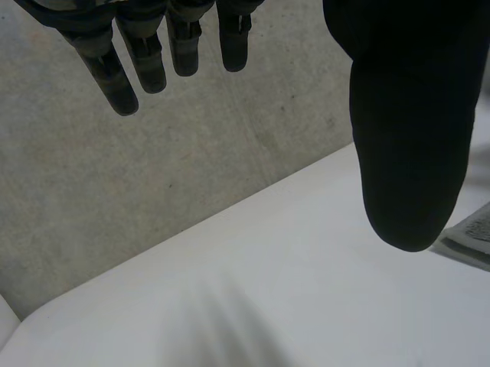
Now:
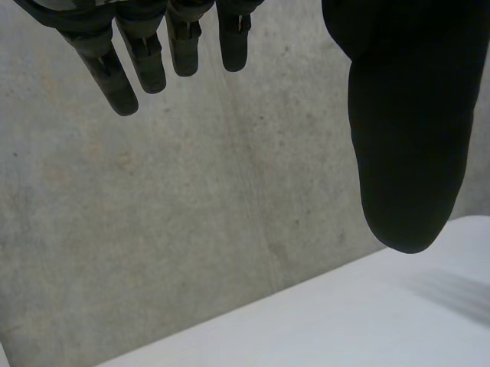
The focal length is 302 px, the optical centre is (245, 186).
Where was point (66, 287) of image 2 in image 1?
[40, 200]
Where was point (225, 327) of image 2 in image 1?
[222, 220]
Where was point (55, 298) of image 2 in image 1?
[30, 213]
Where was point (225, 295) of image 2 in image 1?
[217, 193]
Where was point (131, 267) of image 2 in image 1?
[109, 171]
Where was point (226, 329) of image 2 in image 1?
[223, 222]
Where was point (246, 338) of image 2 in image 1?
[246, 221]
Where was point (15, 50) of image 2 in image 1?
out of view
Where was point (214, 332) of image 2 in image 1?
[212, 226]
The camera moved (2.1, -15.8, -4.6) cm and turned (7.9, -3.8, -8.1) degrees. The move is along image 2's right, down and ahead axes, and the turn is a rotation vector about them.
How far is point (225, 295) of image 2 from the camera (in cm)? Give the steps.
Same point in image 1: (217, 193)
Lens distortion: small
Corrected for the turn = (217, 193) rotated by (-7.9, 3.8, 8.1) degrees = (233, 232)
Shift in y = 232 - 295 = -63 px
Pixels from centre = 232 - 186 = 46 px
Depth = (focal length * move down - pixels from centre * move ahead) / shift = (302 * (-15.8) - 46 * (-4.6)) / (-63) = (-4771.6 - (-211.6)) / (-63) = -4560 / (-63) = 72.4 cm
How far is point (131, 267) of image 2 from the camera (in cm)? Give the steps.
Same point in image 1: (109, 171)
Lens distortion: small
Corrected for the turn = (109, 171) rotated by (-7.9, 3.8, 8.1) degrees = (133, 195)
Shift in y = 195 - 267 = -72 px
Pixels from centre = 195 - 186 = 9 px
Depth = (focal length * move down - pixels from centre * move ahead) / shift = (302 * (-15.8) - 9 * (-4.6)) / (-72) = (-4771.6 - (-41.4)) / (-72) = -4730.2 / (-72) = 65.7 cm
